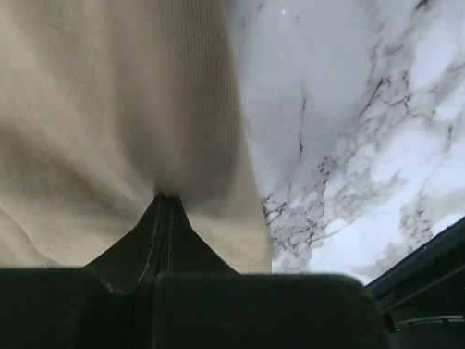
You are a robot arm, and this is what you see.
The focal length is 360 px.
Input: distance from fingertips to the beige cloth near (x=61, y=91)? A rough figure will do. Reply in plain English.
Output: The beige cloth near (x=61, y=91) lies roughly 7 cm from the fingertips.
